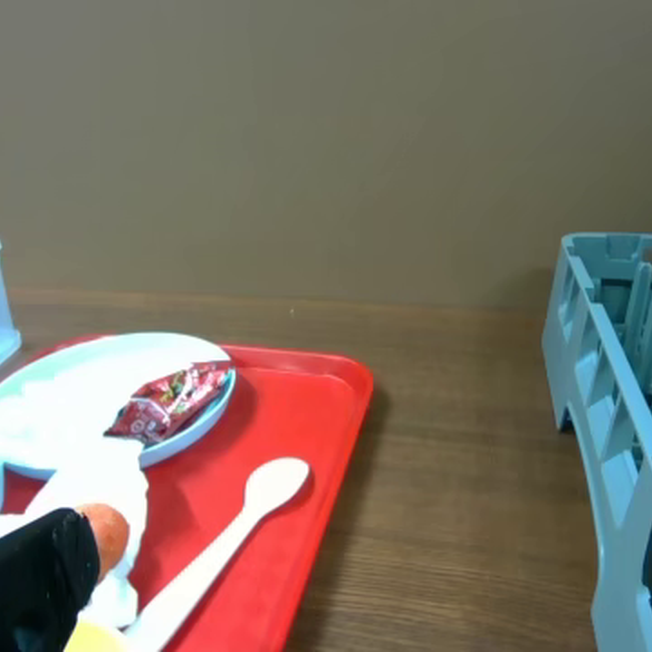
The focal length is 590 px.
Centering the tool tip on the rack at pixel (614, 430) calls for a sideways translation of 124 mm right.
The rack at pixel (614, 430) lies ahead of the gripper tips, along the gripper axis, by 175 mm.
